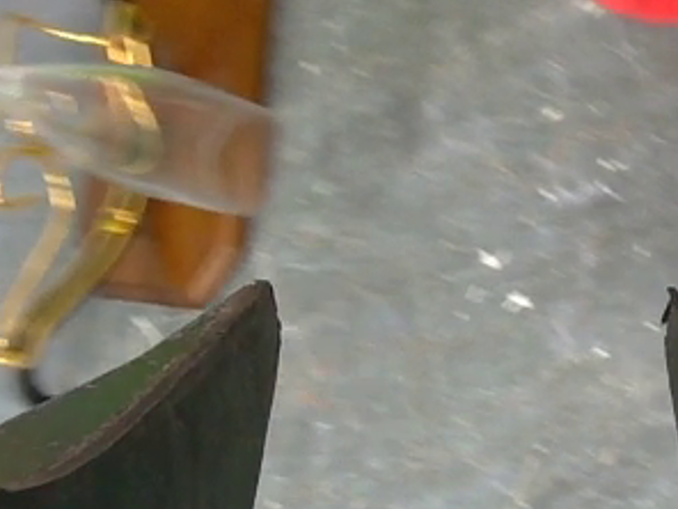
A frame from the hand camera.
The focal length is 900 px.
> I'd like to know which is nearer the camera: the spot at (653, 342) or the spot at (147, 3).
The nearer one is the spot at (653, 342).
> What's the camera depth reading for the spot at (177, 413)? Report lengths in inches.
Its depth is about 4.1 inches.
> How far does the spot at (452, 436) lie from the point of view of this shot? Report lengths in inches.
Close to 16.9 inches.
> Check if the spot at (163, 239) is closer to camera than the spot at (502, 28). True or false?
false
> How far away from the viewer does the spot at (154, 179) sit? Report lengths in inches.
It's 16.2 inches away.
